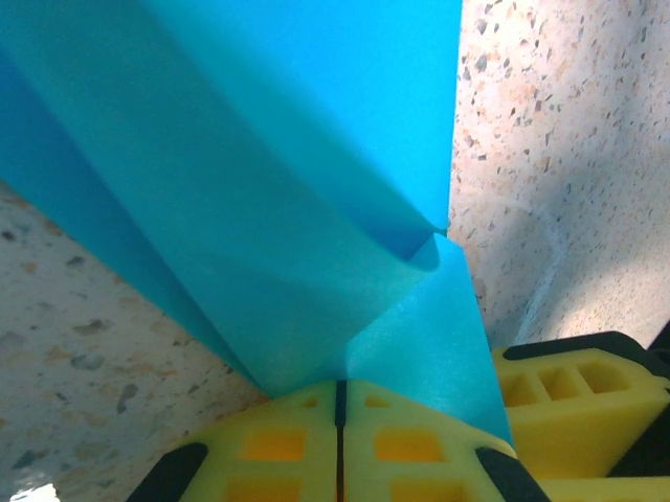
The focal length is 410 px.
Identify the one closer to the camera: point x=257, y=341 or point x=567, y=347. point x=257, y=341
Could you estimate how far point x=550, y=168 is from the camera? 12.1 cm
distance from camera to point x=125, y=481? 6.7 cm
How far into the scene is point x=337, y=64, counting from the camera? 6.1 cm
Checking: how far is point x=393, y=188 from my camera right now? 7.7 cm
